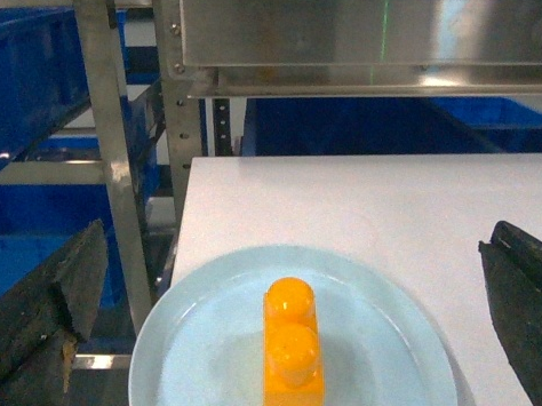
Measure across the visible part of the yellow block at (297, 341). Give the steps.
True size ≈ 3.0 cm
Opposite edges: (263, 341), (319, 341)
Size in the image = 319 − 263 = 56 px
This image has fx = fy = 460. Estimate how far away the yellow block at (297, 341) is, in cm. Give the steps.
Distance from the camera = focal length × true size ÷ size in the image = 460 × 3.0 ÷ 56 = 24.6 cm
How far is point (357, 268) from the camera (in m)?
0.33
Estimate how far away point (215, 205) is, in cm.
42.2
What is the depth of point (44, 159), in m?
0.63
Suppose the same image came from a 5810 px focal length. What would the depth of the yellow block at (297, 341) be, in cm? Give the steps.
Distance from the camera = focal length × true size ÷ size in the image = 5810 × 3.0 ÷ 56 = 311.2 cm
